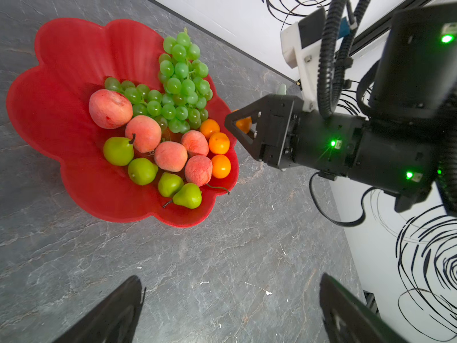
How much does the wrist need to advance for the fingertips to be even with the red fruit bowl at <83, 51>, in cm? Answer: 18.4
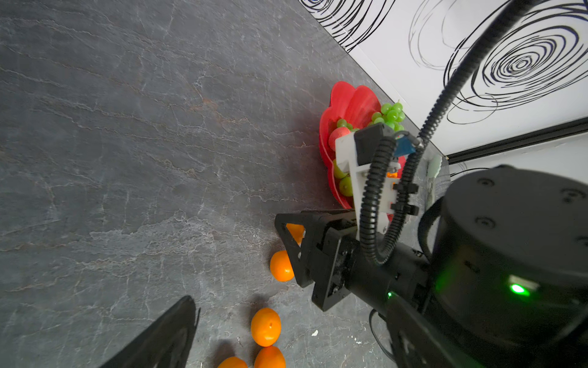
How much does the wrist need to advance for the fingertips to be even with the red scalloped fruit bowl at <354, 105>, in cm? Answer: 35.0
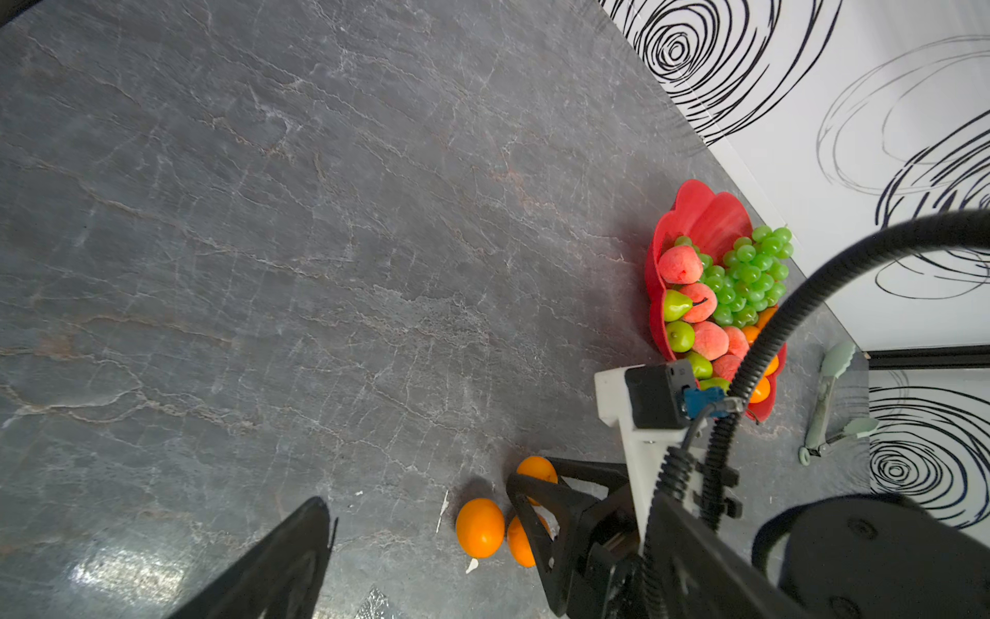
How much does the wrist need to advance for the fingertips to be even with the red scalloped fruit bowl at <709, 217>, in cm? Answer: 36.2
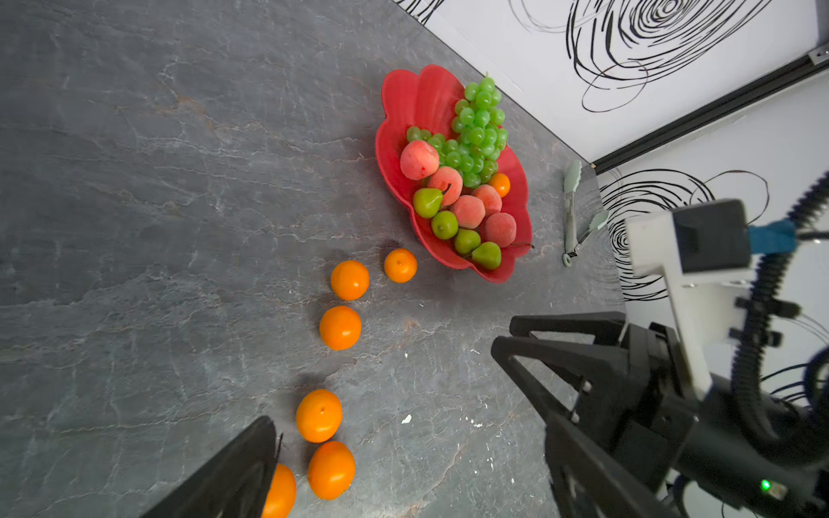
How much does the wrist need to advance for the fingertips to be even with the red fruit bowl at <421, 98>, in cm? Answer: 34.2
